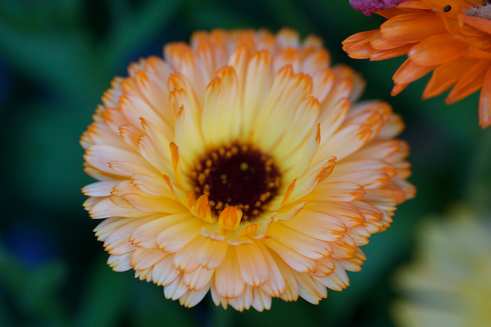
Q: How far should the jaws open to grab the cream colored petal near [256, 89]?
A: 0.5 centimeters.
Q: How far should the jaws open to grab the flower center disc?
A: 1.6 centimeters.
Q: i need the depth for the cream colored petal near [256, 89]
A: 12.1 centimeters.
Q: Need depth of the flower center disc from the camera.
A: 13.1 centimeters.
